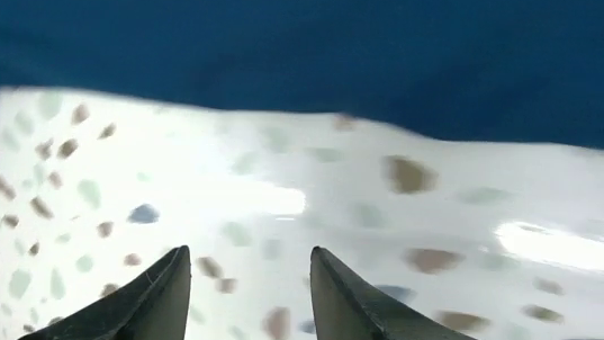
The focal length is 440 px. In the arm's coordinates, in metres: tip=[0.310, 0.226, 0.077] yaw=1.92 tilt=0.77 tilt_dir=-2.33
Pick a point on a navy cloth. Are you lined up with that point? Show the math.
Navy cloth: at (440, 33)
Going straight down, the gripper lands at: (306, 218)
Error right in the picture: about 0.054 m
Error up in the picture: about 0.078 m
Picture right, in the arm's axes = (cos(yaw), sin(yaw)) = (cos(1.92), sin(1.92)) = (-0.342, 0.940)
Picture up, in the arm's axes = (-sin(yaw), cos(yaw)) = (-0.940, -0.342)
Move = error right * picture right + error up * picture up = 0.054 * (-0.342, 0.940) + 0.078 * (-0.940, -0.342) = (-0.092, 0.024) m
New position = tip + move = (0.310, 0.226) + (-0.092, 0.024) = (0.218, 0.250) m
Distance to move = sqrt((-0.092)^2 + 0.024^2) = 0.095 m
Lined up (within 0.02 m)? 0.095 >= 0.02, so no
